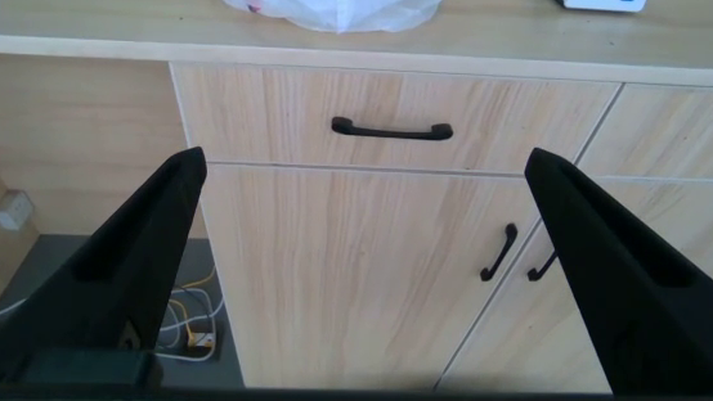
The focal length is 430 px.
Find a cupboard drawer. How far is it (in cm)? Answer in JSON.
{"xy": [390, 118], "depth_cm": 46.0}
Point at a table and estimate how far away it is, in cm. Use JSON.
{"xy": [81, 3], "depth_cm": 44.9}
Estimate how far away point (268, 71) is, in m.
0.418
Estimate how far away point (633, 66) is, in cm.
42.4
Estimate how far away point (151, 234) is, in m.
0.094
